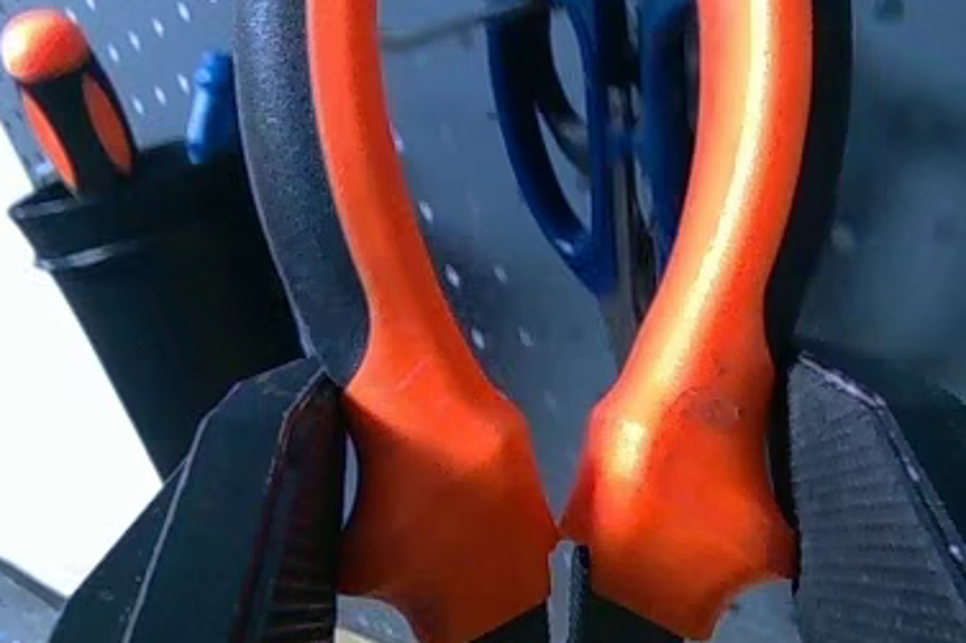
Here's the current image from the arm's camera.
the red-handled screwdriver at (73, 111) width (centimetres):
3
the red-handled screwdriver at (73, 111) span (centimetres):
5
